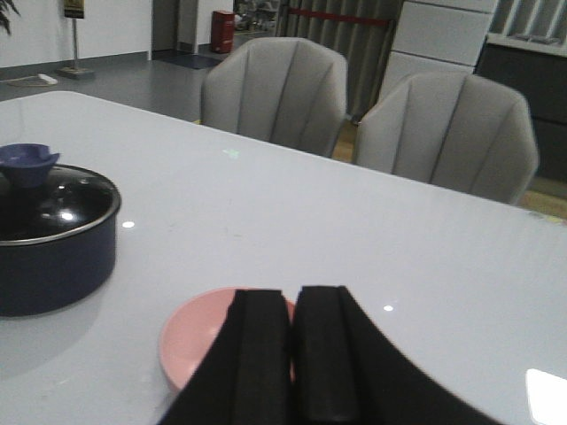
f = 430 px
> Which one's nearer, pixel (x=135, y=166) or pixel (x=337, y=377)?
pixel (x=337, y=377)
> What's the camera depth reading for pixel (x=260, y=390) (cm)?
7.8
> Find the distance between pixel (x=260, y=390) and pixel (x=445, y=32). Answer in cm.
235.3
